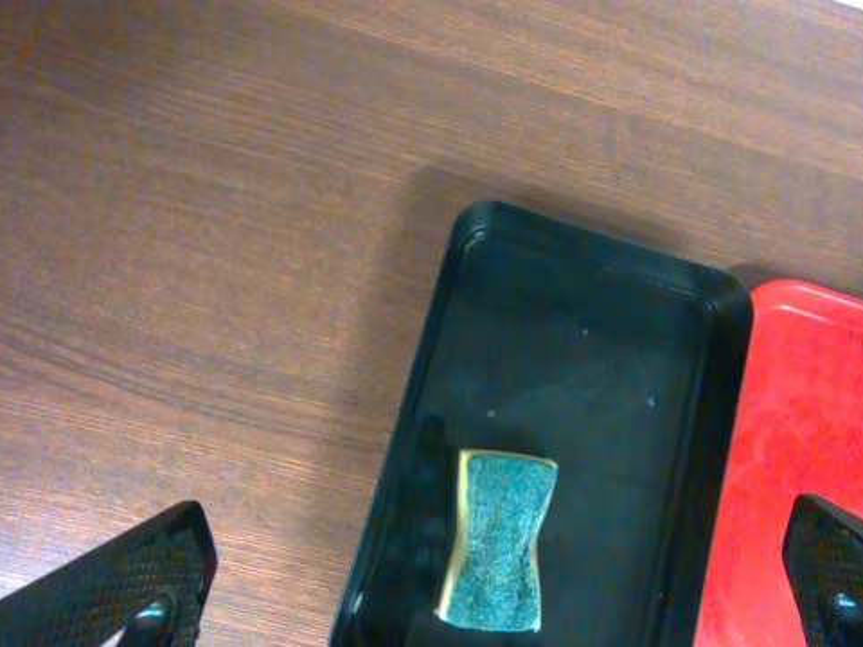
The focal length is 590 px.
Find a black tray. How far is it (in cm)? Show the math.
Pixel: (579, 362)
Endpoints: (400, 419), (715, 514)
Size in the image = √((715 − 400)² + (514 − 419)²) = 329 px
Physical size ≈ 19.0 cm
Depth = focal length × physical size ÷ size in the image = 590 × 19.0 ÷ 329 = 34.1 cm
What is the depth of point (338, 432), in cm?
34.3
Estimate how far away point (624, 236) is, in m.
0.39
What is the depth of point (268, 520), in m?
0.33
